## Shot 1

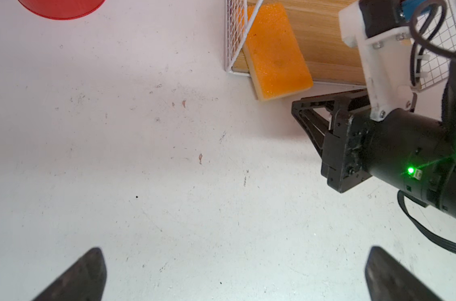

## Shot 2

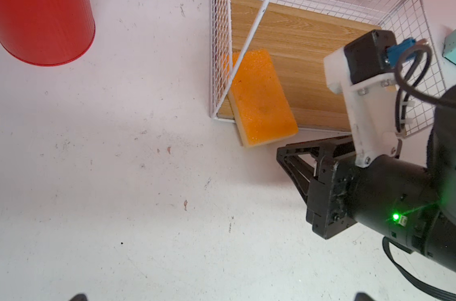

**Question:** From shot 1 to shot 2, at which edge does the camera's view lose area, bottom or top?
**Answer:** Bottom

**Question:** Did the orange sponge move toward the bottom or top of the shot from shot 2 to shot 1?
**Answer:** Top

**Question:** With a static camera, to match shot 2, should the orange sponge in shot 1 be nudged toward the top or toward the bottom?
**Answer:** Toward the bottom

